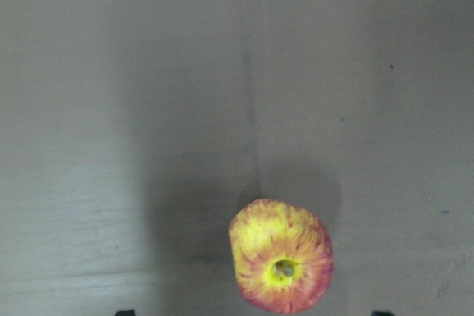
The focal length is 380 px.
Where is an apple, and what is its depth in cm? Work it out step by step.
Location: (280, 241)
Opposite edges: (273, 200), (292, 312)
Apparent span = √((292 − 273)² + (312 − 200)²) = 114 px
Actual span ≈ 7.0 cm
Distance from the camera = focal length × actual span ÷ apparent span = 380 × 7.0 ÷ 114 = 23.3 cm
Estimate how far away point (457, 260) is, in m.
0.297
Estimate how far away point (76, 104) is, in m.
0.274
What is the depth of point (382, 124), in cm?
27.7
